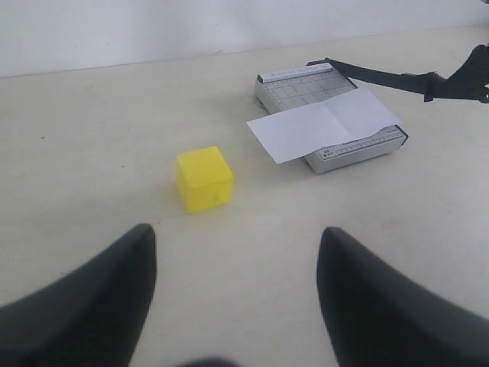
How far is it, along the gripper's heading, from the fingertips to the bright yellow matte cube near [204, 175]?
13.6 inches
So is the bright yellow matte cube near [204, 175] left of the fingers, or right of them?
left
